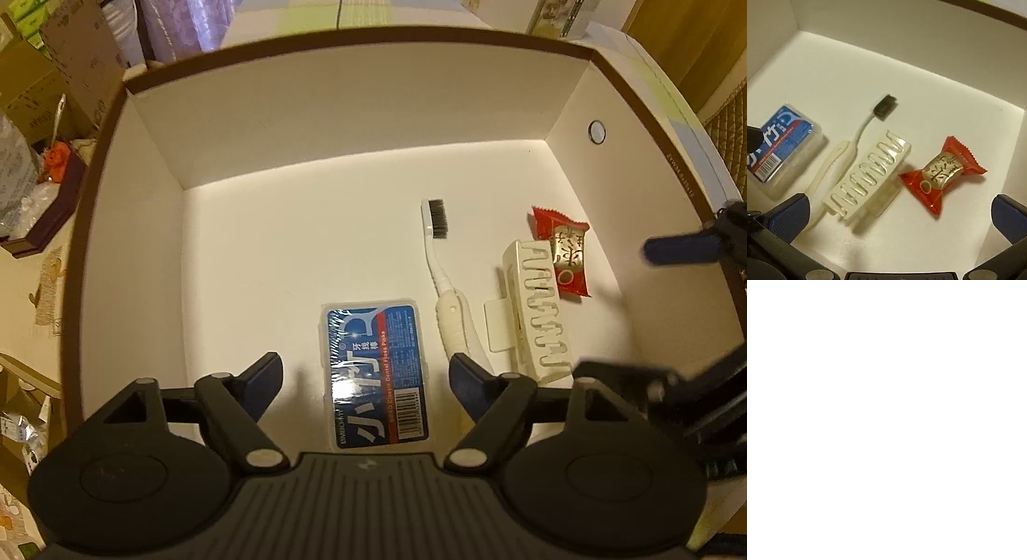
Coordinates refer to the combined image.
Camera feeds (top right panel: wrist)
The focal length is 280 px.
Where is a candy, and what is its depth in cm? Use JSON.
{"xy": [941, 172], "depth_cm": 24.2}
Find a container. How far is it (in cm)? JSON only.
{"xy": [920, 21], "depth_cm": 27.6}
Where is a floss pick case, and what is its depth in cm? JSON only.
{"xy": [782, 149], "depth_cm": 25.0}
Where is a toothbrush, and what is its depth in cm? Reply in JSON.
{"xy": [849, 155], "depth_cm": 27.2}
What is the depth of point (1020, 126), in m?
0.297
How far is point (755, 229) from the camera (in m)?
0.077
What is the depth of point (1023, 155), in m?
0.232
